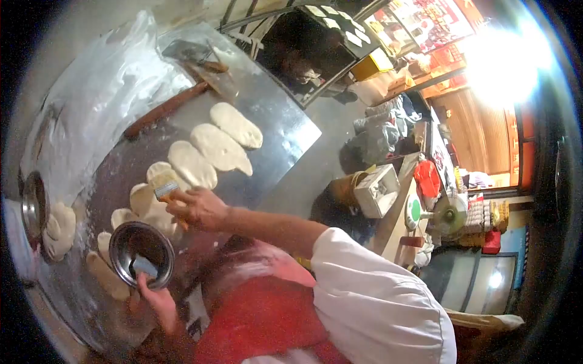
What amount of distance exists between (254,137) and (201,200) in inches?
11.47

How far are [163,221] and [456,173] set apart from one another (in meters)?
2.658

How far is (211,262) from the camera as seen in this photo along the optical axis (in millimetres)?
483

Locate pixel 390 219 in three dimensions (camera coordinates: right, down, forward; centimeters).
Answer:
(70.7, 23.8, 112.4)

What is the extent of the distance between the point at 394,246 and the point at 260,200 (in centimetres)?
94.0

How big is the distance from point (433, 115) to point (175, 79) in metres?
2.166

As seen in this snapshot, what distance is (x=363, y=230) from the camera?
49.56 inches

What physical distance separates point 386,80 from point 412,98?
90.6 cm

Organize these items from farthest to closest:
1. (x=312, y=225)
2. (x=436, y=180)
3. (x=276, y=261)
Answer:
(x=436, y=180), (x=276, y=261), (x=312, y=225)

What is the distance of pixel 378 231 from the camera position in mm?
1140

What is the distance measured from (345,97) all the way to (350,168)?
75.4 cm

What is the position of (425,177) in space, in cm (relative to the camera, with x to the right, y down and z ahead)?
(108.8, -5.5, 117.2)

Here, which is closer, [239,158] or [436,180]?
[239,158]

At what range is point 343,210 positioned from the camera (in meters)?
1.450

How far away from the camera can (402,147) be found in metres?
1.611

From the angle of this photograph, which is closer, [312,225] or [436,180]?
[312,225]

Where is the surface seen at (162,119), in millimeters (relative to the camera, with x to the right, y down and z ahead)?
(-377, -197, 447)

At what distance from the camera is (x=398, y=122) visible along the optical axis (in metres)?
1.525

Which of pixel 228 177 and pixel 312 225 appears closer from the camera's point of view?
pixel 312 225

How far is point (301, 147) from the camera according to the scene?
0.658 meters

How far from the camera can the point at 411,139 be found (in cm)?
157.8

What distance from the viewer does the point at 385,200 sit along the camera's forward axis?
1296 mm

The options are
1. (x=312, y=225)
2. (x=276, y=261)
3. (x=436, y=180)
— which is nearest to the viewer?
(x=312, y=225)
